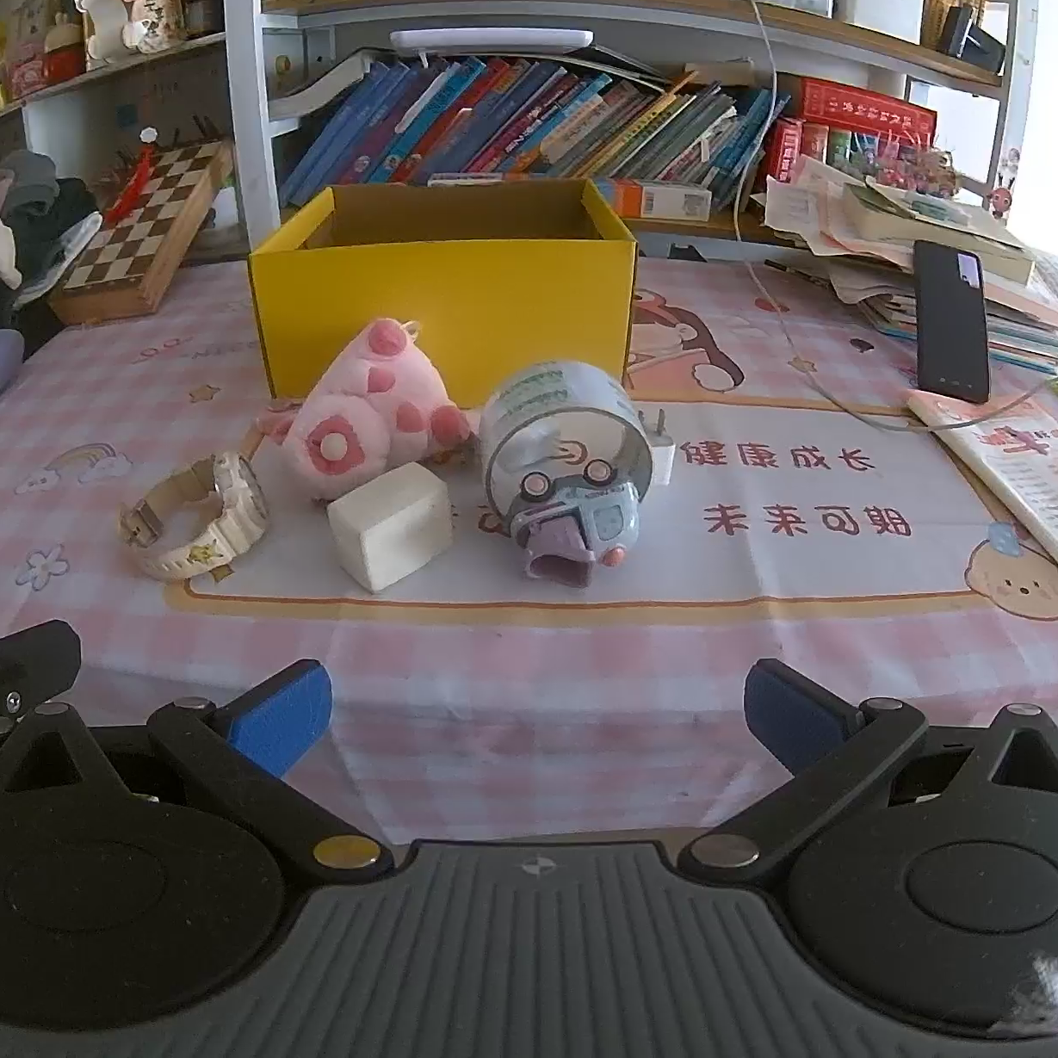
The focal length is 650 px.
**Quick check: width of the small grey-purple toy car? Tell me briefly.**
Around 57 mm across.

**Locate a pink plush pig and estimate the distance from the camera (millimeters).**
<372, 422>, 320 mm

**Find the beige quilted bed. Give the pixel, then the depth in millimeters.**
This photo doesn't show any beige quilted bed.

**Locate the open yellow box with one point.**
<441, 306>

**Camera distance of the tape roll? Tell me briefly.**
That's 282 mm.

